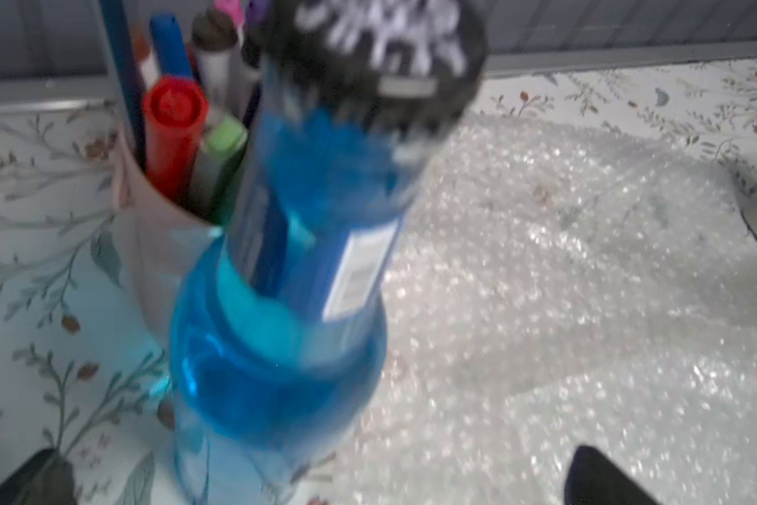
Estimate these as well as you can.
> Tell me the gap between the fingertips and the blue bottle at (373, 55). In m, please.
About 0.074 m from the blue bottle at (373, 55).
